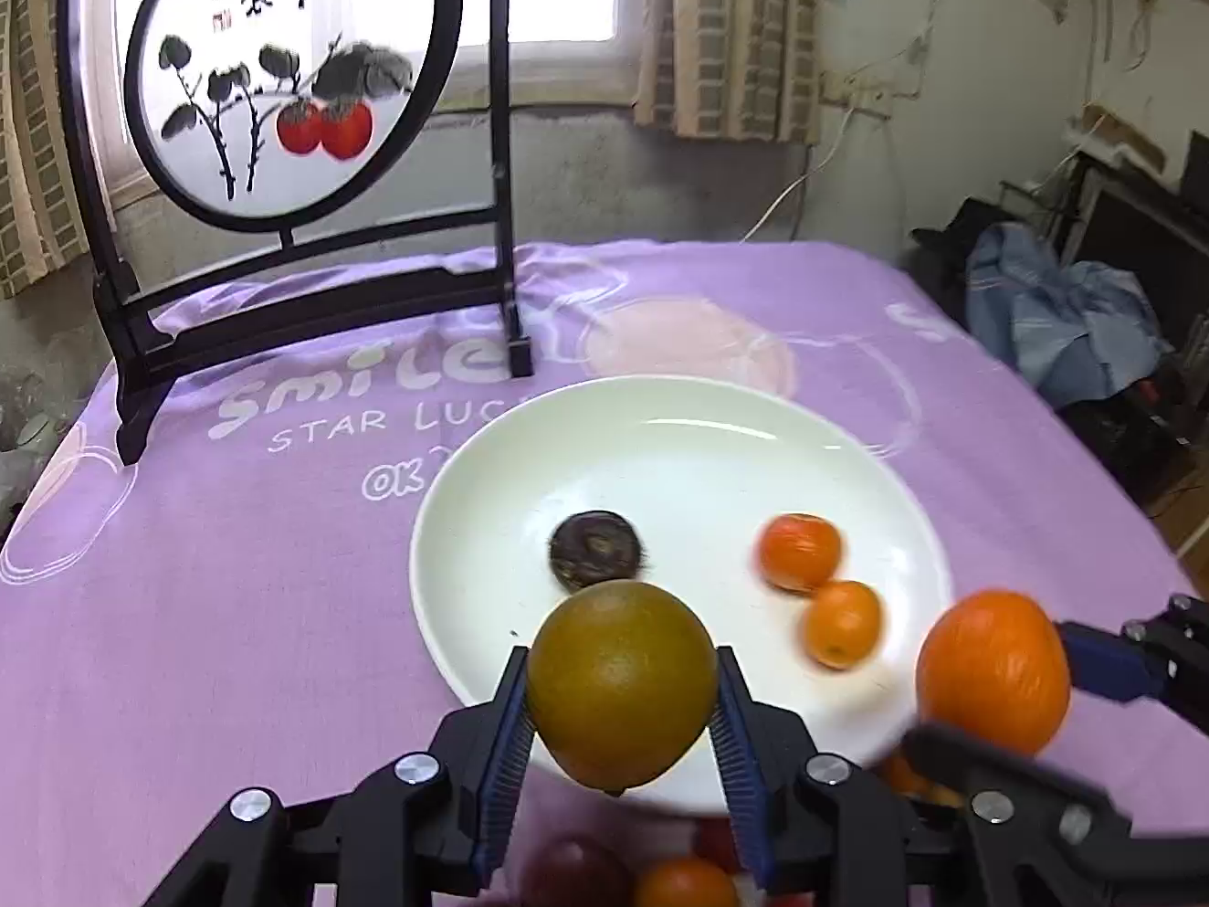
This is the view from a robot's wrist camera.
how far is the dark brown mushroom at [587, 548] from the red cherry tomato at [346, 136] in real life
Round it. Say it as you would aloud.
thirty-two centimetres
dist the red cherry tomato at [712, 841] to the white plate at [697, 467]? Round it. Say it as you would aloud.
twenty-one centimetres
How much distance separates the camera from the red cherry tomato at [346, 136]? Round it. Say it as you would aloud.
twenty-seven centimetres
